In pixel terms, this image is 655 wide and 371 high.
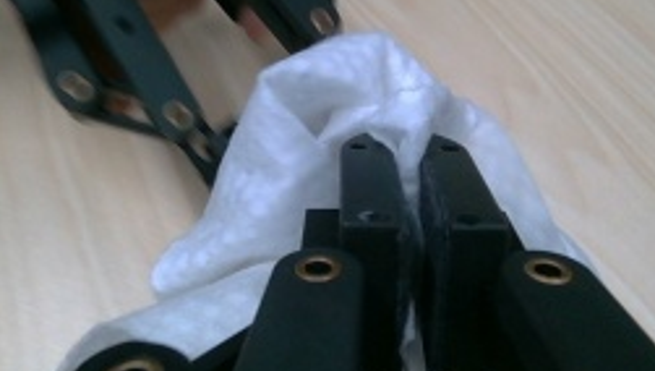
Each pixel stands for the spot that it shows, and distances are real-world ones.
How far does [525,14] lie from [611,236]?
112 mm

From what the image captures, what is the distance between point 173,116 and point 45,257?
93mm

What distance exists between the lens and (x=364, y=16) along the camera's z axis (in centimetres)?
25.1

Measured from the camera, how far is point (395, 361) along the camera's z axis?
7.7cm

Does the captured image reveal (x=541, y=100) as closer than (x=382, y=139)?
No

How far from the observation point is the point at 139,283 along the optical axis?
18.6cm

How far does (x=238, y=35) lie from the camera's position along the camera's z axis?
246 millimetres

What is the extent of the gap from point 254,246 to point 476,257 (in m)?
0.043

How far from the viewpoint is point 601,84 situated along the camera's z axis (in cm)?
22.6

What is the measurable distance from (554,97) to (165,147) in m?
0.153

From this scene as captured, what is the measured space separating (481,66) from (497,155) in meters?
0.141

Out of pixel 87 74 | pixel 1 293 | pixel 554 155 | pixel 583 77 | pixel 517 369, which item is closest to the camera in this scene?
pixel 517 369

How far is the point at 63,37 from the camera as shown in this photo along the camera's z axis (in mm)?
126

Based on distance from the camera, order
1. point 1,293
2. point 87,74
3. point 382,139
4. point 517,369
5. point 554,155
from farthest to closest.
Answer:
point 554,155 > point 1,293 > point 87,74 > point 382,139 > point 517,369

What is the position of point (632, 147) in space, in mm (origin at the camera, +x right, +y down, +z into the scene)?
(115, -14, 209)

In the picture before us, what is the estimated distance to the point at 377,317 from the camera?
0.076m

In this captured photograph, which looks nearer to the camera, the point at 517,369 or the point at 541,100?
the point at 517,369

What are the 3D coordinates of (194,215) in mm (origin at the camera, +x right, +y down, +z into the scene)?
(-46, 10, 199)

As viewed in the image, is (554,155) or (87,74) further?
(554,155)

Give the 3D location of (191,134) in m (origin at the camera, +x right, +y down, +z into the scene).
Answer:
(-0.031, -0.012, 0.133)

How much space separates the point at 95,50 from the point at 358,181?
0.084 m

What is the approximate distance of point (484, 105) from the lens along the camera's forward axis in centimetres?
22.1

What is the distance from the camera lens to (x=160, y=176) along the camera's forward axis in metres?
0.208
